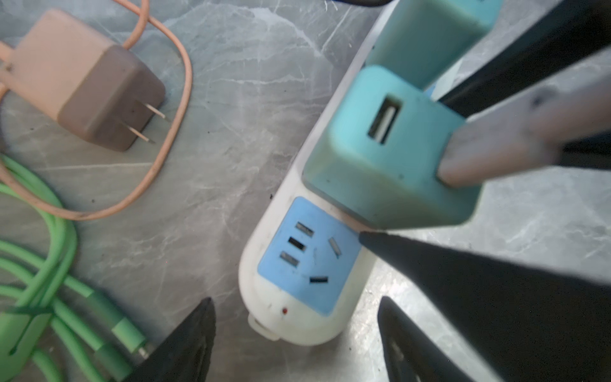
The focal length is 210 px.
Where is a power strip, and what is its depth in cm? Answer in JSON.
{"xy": [306, 265], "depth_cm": 8.6}
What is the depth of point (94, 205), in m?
0.108
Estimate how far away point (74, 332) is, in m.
0.094
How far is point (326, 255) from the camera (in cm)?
8.7
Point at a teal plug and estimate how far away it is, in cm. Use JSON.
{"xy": [370, 169], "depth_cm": 5.1}
